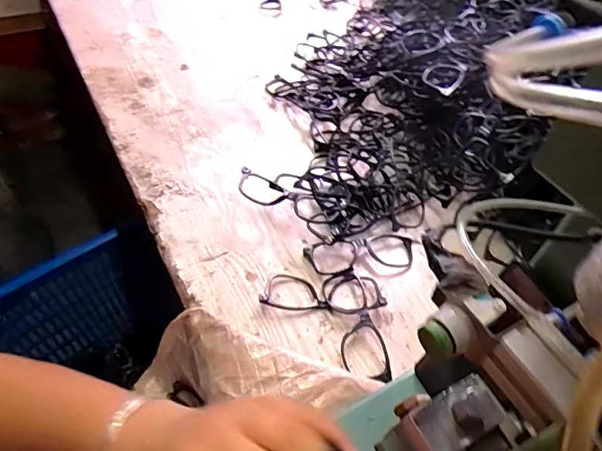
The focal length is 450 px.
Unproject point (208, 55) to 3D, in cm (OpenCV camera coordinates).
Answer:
(-16.2, -30.0, 81.4)

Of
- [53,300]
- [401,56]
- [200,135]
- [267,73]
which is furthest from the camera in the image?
[53,300]

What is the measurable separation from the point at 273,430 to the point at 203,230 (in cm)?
38.8

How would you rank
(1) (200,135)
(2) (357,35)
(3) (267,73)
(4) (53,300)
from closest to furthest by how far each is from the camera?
(1) (200,135)
(3) (267,73)
(2) (357,35)
(4) (53,300)

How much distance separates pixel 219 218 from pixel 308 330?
195 millimetres

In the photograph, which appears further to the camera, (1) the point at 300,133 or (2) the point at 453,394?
(1) the point at 300,133

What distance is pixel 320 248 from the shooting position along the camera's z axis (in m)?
0.576

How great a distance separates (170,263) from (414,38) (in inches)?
18.18

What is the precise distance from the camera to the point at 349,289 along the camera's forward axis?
0.546 meters

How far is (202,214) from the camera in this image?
60.6 centimetres

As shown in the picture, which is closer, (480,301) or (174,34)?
(480,301)

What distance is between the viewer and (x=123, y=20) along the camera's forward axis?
2.714ft

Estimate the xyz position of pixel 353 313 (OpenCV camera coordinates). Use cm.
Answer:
(6.1, 10.1, 51.7)

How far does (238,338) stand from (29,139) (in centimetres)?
146.3

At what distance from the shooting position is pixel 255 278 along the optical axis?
54.8 cm

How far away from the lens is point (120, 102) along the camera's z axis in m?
0.724

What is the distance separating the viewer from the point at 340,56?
2.667 ft

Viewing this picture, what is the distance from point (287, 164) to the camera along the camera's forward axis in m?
0.678

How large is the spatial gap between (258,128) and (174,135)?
0.126 metres

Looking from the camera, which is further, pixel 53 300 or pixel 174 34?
pixel 53 300

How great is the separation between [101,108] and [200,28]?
0.813ft

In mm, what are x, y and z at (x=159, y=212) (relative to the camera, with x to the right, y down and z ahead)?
(-182, -17, 601)

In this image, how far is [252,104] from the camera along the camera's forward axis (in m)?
0.749
